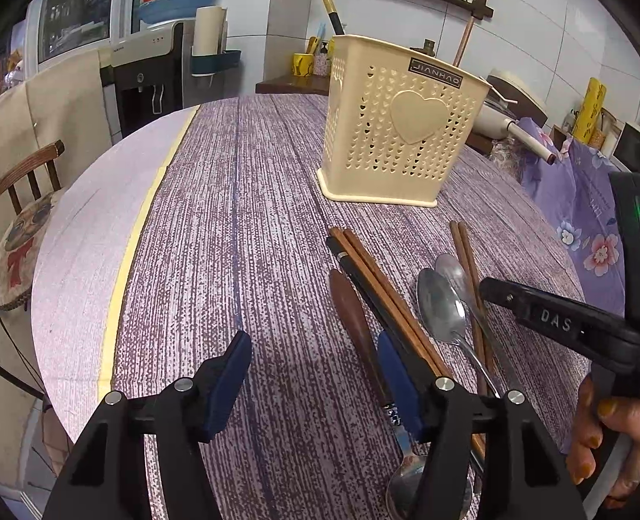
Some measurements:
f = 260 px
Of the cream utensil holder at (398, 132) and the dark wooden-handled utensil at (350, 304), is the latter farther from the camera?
no

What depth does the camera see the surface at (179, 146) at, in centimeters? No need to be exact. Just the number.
30

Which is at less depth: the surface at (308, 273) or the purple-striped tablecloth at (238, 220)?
surface at (308, 273)

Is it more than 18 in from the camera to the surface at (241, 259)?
no

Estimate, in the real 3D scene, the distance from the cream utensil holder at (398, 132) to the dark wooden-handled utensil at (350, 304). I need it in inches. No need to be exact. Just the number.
6

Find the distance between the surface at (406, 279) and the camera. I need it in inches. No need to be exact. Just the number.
7

